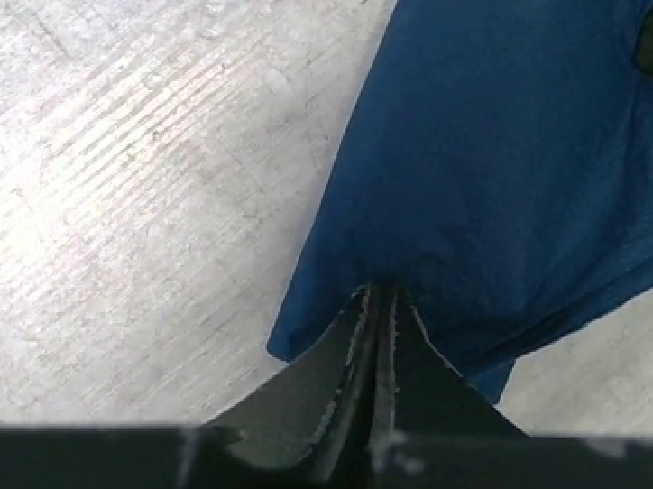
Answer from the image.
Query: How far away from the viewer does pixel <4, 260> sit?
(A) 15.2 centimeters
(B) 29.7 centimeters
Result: A
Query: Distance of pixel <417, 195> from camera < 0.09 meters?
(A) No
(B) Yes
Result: A
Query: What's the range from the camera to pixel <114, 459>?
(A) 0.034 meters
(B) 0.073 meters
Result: A
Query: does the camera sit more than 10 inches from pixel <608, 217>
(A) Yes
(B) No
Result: B
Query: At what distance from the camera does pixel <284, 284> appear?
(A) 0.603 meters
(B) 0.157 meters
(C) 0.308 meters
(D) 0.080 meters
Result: B
